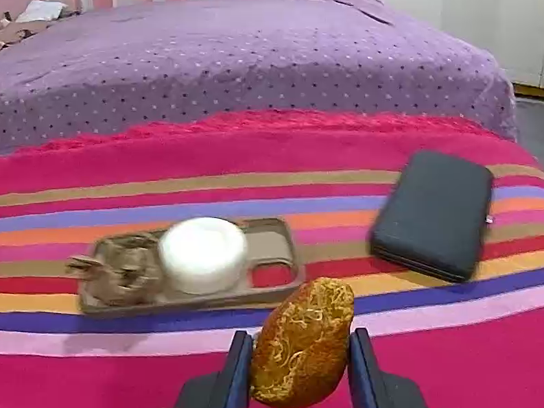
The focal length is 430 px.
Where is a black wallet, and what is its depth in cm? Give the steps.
Location: (432, 214)
Edges: (386, 198), (487, 230)
Size in pixels = √((487 - 386)² + (230 - 198)²) = 106 px
Real size ≈ 8.1 cm
Depth = focal length × real size / size in pixels = 430 × 8.1 / 106 = 32.9 cm
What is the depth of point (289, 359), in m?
0.109
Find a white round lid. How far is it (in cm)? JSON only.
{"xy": [202, 253], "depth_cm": 26.7}
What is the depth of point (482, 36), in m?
2.173
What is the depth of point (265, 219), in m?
0.313
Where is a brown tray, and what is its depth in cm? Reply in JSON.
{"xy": [271, 258], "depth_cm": 28.9}
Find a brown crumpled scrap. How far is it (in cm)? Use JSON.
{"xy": [121, 273], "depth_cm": 23.3}
